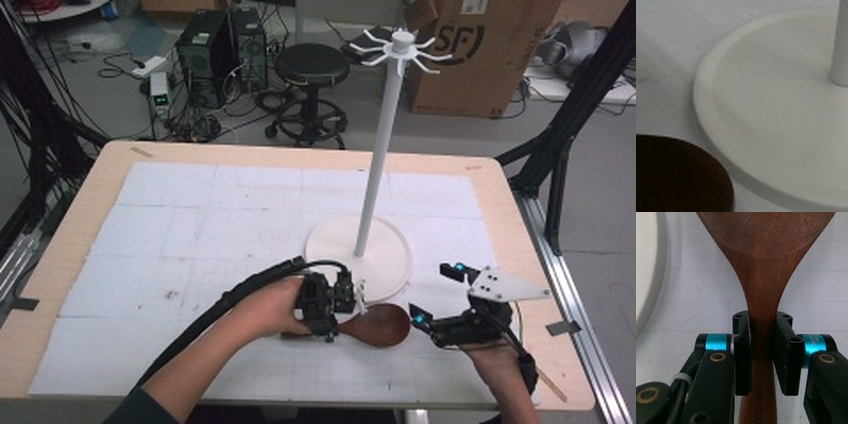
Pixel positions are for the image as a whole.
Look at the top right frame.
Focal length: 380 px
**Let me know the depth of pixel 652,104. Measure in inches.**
about 10.4 in

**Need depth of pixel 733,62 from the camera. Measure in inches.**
about 11.0 in

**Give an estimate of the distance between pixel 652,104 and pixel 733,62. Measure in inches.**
about 2.5 in

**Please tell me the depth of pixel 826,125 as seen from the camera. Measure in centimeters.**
about 22.7 cm

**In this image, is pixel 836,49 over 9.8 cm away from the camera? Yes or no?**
yes

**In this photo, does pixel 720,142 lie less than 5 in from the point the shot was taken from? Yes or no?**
no

